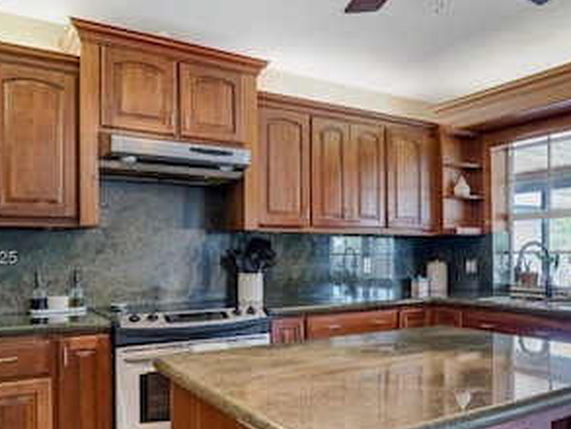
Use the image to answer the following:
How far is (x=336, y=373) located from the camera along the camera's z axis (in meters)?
1.47

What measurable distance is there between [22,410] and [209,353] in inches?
56.9

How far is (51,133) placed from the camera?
323 centimetres

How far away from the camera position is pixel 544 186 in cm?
402

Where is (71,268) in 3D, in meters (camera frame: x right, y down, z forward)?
(-1.19, 0.32, 3.53)

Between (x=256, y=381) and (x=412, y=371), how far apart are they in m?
0.41

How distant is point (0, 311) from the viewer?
337 cm

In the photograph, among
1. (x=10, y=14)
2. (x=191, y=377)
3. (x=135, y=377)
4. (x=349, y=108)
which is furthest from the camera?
(x=349, y=108)

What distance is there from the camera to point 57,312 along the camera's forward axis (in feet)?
10.7

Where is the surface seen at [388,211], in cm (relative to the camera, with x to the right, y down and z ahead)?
(80, -2, 424)

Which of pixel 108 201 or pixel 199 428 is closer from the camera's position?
pixel 199 428

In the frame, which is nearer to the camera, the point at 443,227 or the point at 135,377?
the point at 135,377

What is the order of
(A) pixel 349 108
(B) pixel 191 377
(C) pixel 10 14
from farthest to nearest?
(A) pixel 349 108, (C) pixel 10 14, (B) pixel 191 377

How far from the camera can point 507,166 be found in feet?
14.3

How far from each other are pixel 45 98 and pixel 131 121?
0.41m

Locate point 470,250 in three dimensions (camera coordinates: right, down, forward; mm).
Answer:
(1532, 296, 4477)

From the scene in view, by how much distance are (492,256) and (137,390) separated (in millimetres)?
2739

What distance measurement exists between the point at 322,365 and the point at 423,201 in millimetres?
3045

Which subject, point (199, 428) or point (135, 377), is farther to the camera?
point (135, 377)

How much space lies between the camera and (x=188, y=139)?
3.46 metres

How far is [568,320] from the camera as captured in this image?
2872 millimetres

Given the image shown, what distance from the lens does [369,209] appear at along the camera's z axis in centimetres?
417

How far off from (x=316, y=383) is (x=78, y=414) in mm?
1928
